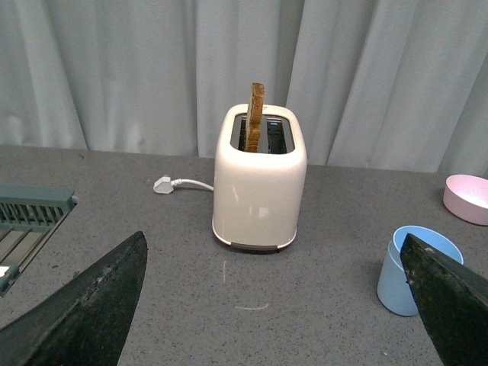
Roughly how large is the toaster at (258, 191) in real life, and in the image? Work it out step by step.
Actual size ≈ 24.8 cm
Edges: (253, 249), (266, 105)
Apparent size = √((266 − 253)² + (249 − 105)²) = 145 px
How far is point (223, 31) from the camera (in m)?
0.581
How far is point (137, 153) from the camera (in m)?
0.733
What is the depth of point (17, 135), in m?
0.731
